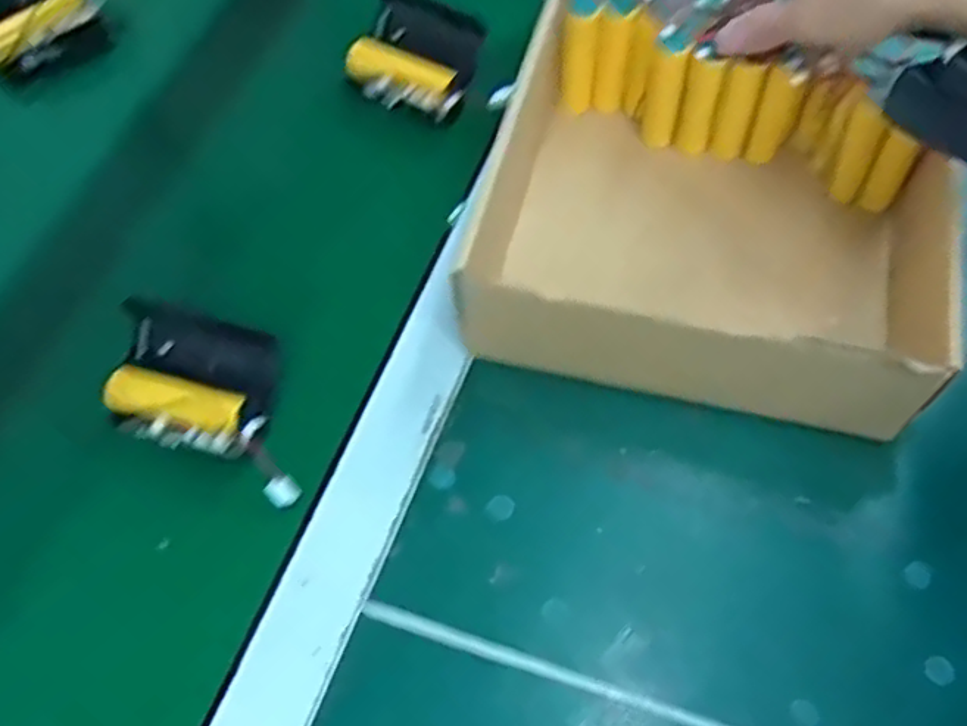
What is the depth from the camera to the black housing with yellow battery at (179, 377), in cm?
42.2
